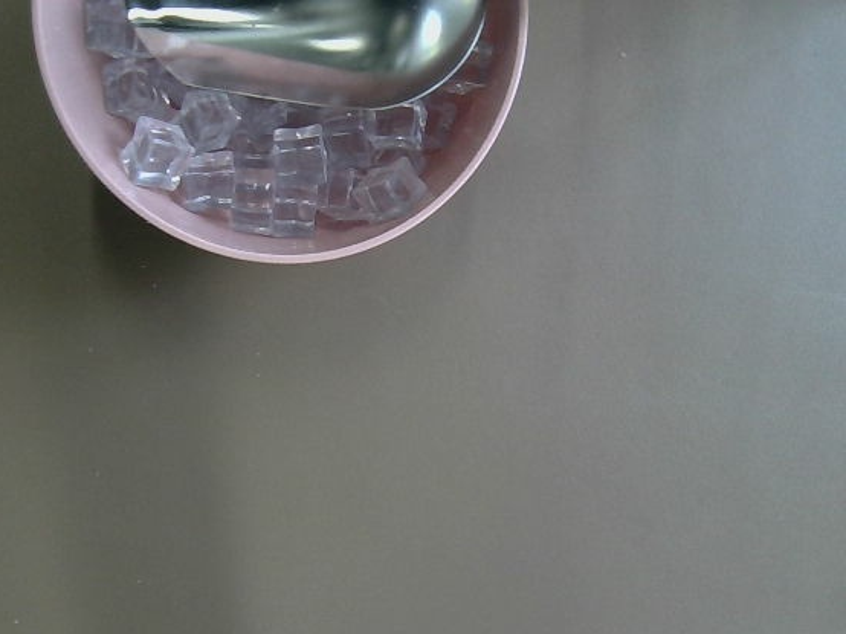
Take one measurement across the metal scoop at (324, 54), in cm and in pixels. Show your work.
Real size: about 13.1 cm
Opposite edges: (153, 54), (468, 54)
Apparent size = 468 - 153 = 315 px
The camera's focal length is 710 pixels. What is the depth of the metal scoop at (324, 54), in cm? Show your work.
Depth = focal length * real size / apparent size = 710 * 13.1 / 315 = 29.5 cm
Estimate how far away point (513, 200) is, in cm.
38.9
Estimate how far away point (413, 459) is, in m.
0.397
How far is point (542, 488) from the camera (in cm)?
40.3
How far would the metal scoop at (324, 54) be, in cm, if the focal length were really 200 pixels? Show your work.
Depth = focal length * real size / apparent size = 200 * 13.1 / 315 = 8.3 cm
